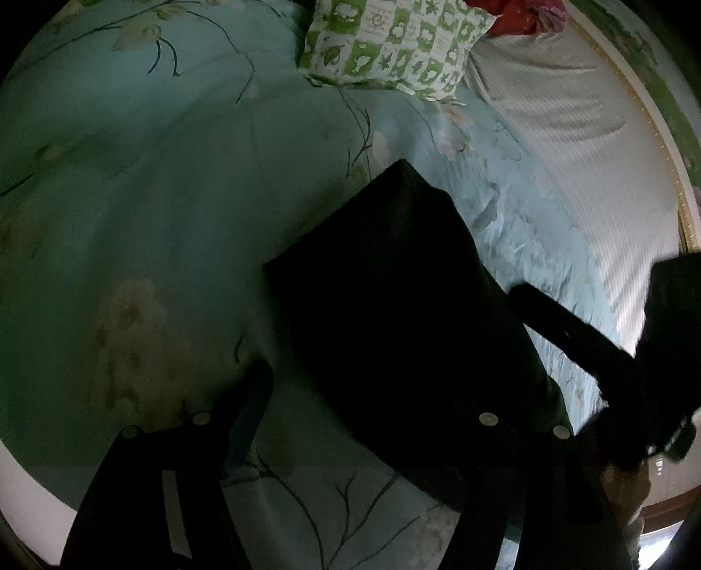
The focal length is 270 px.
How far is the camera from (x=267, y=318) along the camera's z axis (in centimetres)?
11.2

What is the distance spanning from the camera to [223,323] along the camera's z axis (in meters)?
0.10

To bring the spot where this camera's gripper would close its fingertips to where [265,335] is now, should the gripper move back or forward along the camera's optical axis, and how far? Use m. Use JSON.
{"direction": "back", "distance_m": 0.021}

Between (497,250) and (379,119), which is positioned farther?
(497,250)

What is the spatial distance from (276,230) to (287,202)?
1.9 cm

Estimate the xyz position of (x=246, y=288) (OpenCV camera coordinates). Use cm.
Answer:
(-4.2, -0.3, 11.0)

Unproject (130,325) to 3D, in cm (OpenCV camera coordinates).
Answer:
(-8.1, 1.2, 7.8)

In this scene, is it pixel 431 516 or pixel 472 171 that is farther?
pixel 472 171

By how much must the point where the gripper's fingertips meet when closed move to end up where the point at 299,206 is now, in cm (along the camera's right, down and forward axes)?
(-2.4, -8.1, 0.4)

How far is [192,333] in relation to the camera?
0.09 meters

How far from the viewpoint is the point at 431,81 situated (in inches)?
11.26

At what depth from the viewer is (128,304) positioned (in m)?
0.08

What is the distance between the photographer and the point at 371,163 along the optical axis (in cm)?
17.4

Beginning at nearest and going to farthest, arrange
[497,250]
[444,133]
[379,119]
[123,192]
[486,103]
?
1. [123,192]
2. [379,119]
3. [497,250]
4. [444,133]
5. [486,103]

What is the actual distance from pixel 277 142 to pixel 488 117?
48.8 cm

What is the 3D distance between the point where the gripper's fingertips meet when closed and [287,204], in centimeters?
8.6

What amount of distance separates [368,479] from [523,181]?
0.50 metres

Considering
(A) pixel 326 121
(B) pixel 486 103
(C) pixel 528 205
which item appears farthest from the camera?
(B) pixel 486 103

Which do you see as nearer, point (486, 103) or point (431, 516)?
point (431, 516)

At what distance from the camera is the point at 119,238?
0.08m

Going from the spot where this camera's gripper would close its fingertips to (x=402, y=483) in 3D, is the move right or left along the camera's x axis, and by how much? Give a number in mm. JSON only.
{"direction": "right", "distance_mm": 30}

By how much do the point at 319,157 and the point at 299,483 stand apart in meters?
0.17

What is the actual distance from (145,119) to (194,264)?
0.09 meters

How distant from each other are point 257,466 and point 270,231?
10.5cm

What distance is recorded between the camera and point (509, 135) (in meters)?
0.40

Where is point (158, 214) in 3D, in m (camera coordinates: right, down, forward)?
(-0.082, -0.035, 0.094)

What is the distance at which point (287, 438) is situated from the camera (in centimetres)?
9.9
